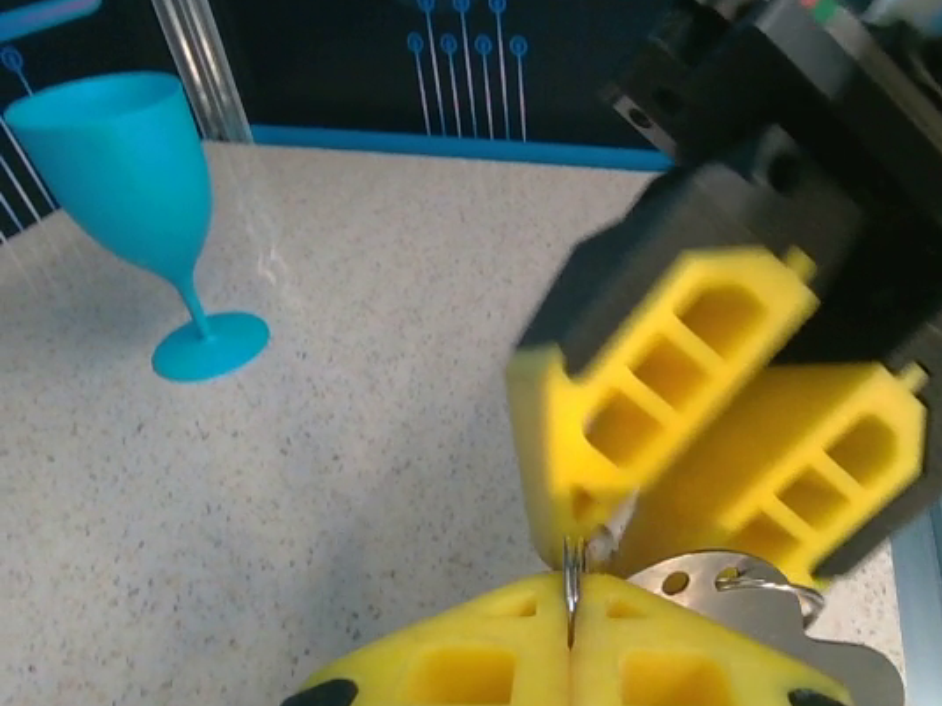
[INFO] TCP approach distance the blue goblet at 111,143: 27 centimetres
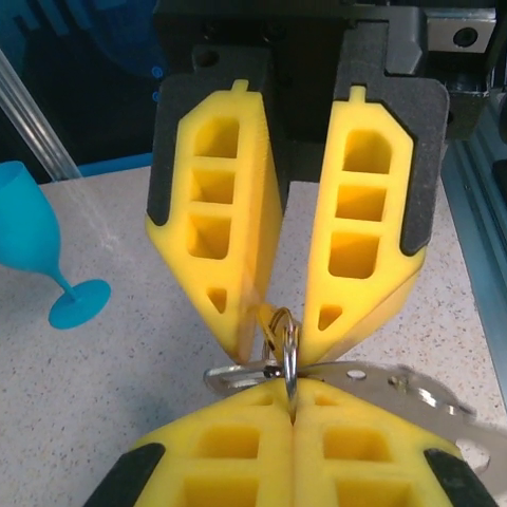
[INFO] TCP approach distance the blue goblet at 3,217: 26 centimetres
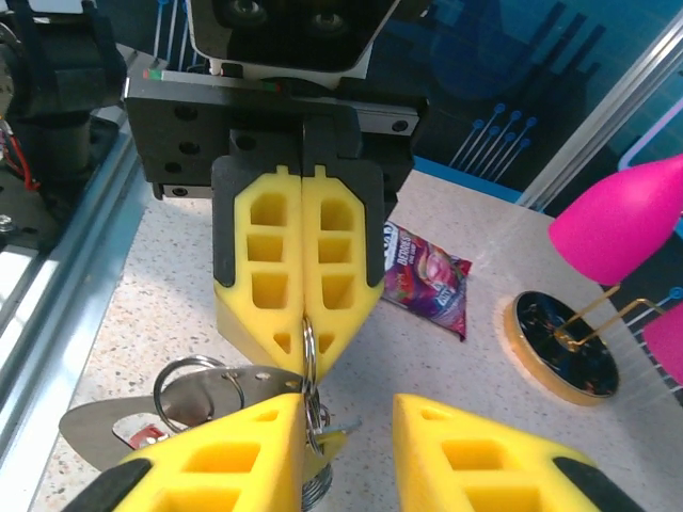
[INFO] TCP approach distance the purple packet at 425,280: 34 centimetres
